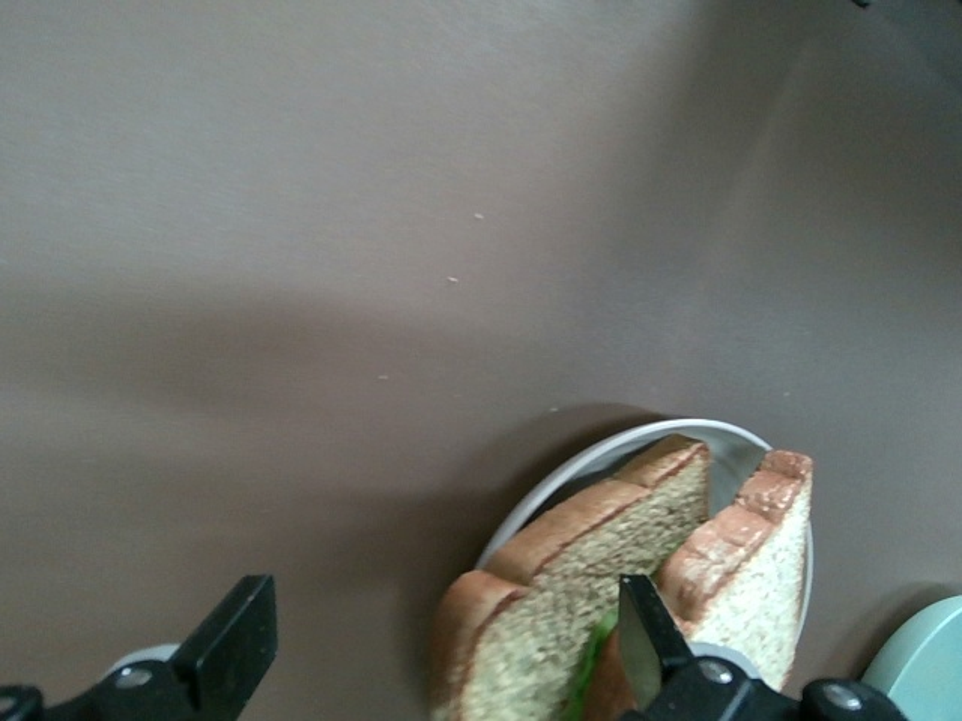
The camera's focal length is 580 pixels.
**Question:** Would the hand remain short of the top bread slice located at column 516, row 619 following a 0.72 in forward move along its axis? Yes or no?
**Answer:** Yes.

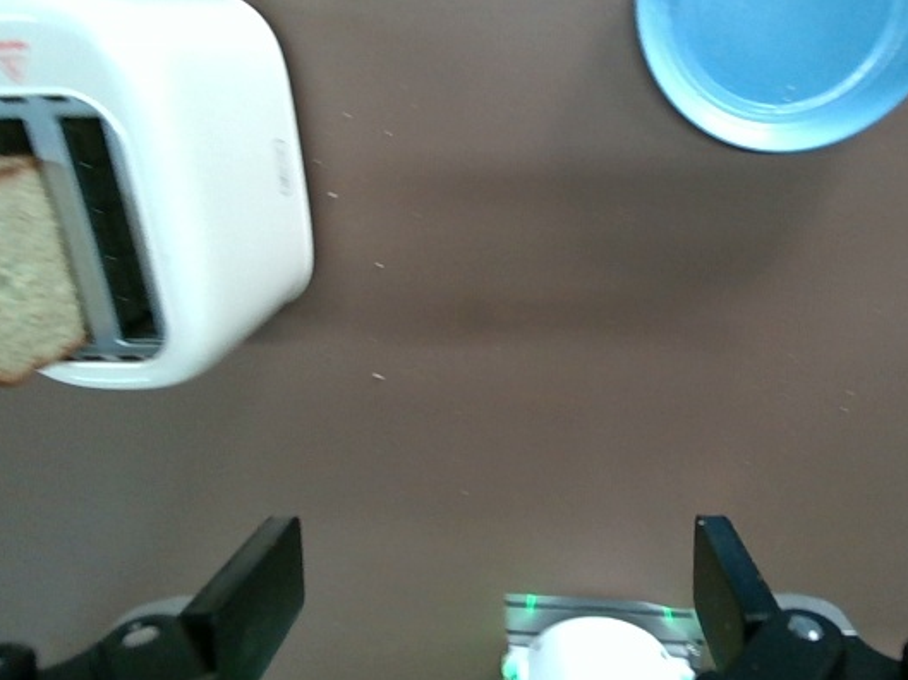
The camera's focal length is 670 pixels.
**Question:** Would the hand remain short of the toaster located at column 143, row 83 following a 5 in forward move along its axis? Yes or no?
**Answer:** Yes.

